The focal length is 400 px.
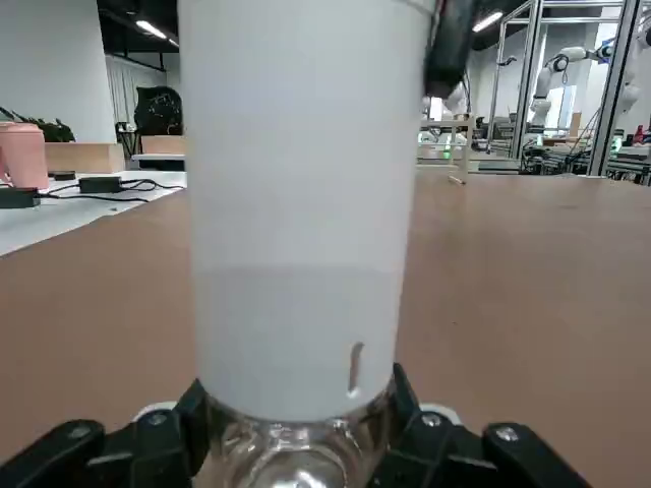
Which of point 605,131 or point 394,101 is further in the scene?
point 605,131

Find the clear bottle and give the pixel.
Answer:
[296,451]

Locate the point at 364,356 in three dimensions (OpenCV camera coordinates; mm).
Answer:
(10, 29, 107)

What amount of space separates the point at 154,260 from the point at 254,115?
15.28 inches

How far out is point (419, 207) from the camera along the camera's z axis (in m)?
0.728

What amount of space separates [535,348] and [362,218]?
0.748ft

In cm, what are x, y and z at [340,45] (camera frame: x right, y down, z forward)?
(0.3, -4.2, 8.0)

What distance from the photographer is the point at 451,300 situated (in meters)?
0.338

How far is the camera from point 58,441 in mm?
95

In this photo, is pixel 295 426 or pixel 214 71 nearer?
pixel 214 71

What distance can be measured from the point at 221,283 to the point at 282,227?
23mm

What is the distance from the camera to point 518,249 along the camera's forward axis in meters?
0.480

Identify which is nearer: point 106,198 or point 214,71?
point 214,71

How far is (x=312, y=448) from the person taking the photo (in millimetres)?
111

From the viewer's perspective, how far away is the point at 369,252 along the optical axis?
0.098 metres

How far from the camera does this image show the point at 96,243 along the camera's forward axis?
492mm

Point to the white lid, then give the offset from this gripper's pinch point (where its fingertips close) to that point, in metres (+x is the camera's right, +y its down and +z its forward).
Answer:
(300,203), offset (0.002, -0.061, -0.067)

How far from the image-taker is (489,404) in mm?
210

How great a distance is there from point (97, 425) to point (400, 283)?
8.9 cm
